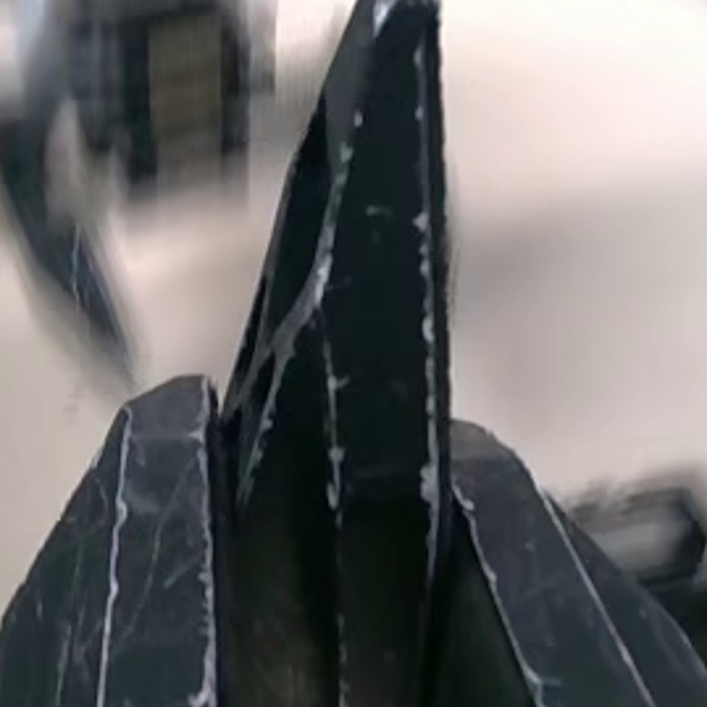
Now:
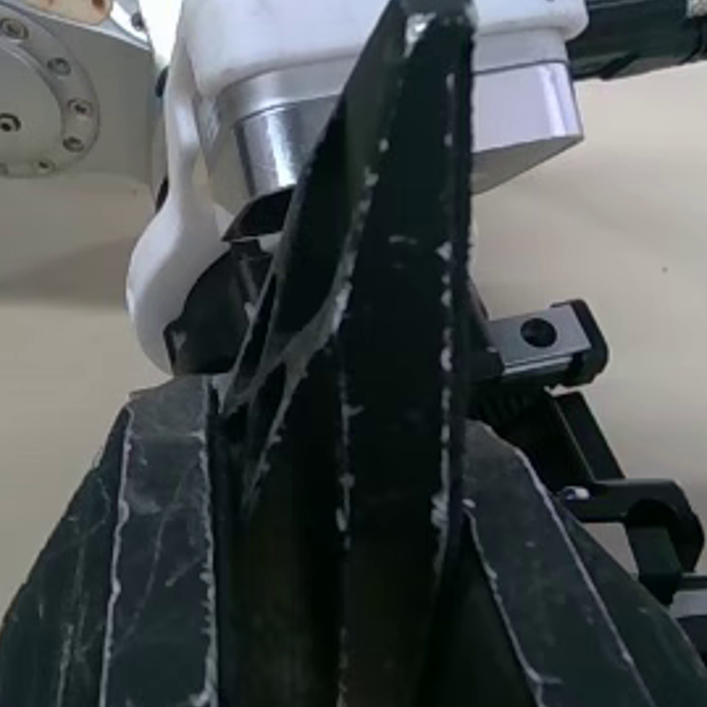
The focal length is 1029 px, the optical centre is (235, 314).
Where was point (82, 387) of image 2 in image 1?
hidden
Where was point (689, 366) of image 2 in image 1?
[654, 375]
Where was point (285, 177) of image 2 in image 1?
hidden
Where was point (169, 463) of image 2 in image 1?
on the gripper
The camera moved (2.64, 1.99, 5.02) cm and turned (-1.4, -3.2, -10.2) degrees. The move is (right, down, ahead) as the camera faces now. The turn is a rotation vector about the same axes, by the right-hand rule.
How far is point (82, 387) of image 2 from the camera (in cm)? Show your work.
Same point in image 1: hidden, so can't triangulate
Depth ≈ 22.9 cm
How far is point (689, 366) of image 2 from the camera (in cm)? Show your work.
Same point in image 1: (654, 375)
Lens distortion: small
Without the rotation = (654, 375) rotated by (1.4, 3.2, 10.2) degrees = (706, 431)
Shift in y = 431 − 366 = 65 px
Pixels from centre = 431 − 314 = 117 px
Depth = (focal length × move down − pixels from centre × move ahead) / shift = (1029 × 1.99 − 117 × 5.02) / 65 = (2047.71 − 587.34) / 65 = 1460.37 / 65 = 22.5 cm
